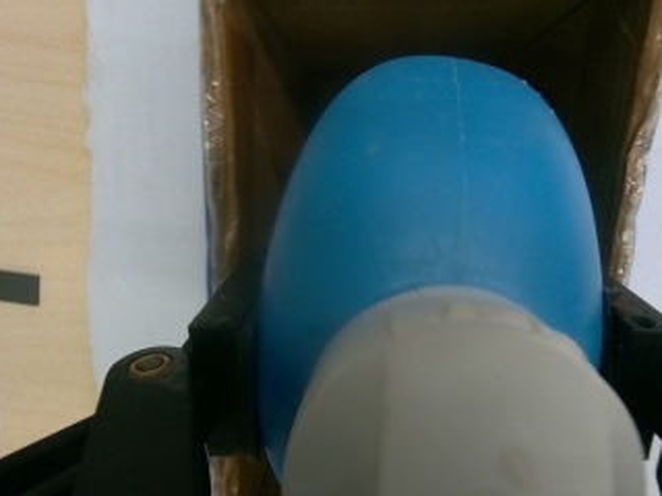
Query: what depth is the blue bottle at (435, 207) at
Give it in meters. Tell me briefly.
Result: The blue bottle at (435, 207) lies at roughly 0.069 m from the camera.
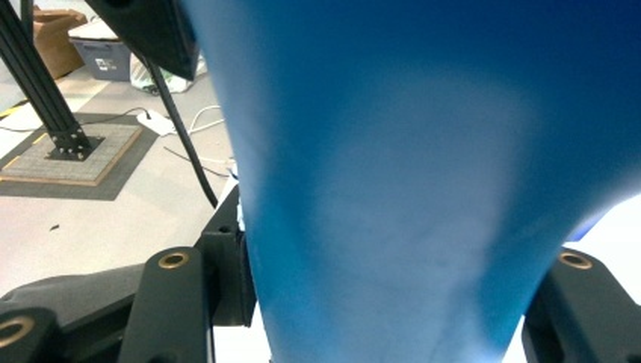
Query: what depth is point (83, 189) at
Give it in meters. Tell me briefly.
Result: Point (83, 189) lies at roughly 1.320 m from the camera.
